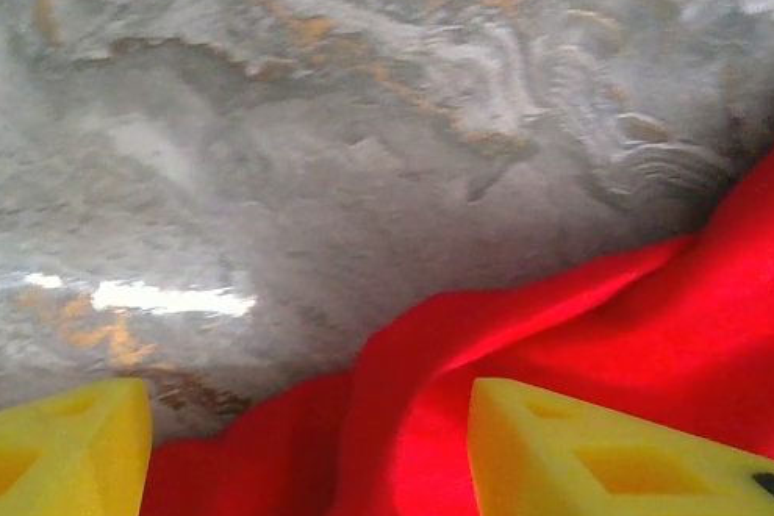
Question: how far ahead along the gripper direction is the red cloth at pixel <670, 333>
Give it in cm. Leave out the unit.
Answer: 3.1

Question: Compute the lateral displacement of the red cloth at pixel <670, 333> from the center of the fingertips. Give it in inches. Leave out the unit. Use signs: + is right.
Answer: +2.9

